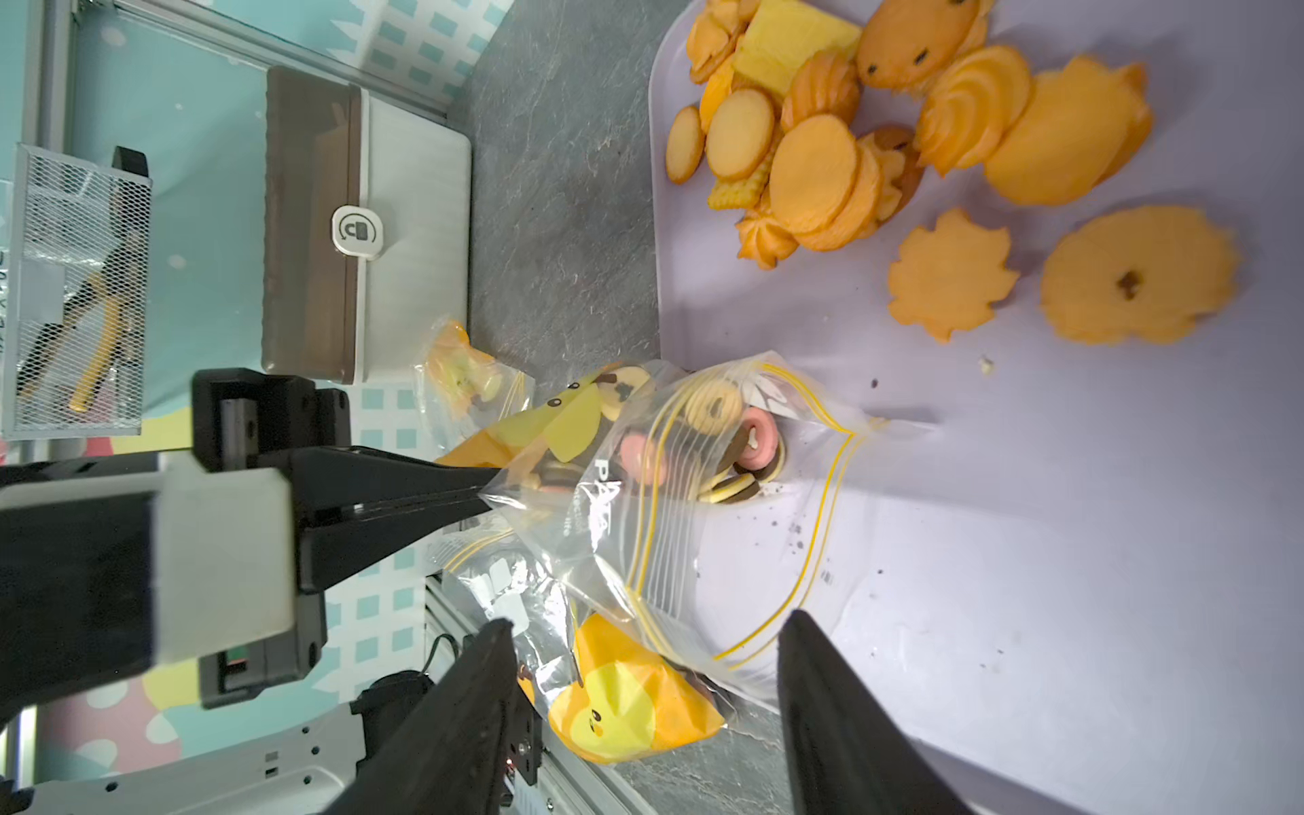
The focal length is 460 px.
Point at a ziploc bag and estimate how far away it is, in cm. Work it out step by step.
Position in the image: (731, 460)
Edges: (594, 438), (859, 580)
Span in pixels = √((859 - 594)² + (580 - 438)²) = 301 px
Actual span ≈ 13.7 cm
Distance from the camera = focal length · actual span / span in pixels = 460 · 13.7 / 301 = 20.9 cm
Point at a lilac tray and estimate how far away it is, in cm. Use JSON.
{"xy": [1075, 621], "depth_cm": 15.3}
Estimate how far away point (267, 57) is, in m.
0.640
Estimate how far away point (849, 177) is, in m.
0.183
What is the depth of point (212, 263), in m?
0.604
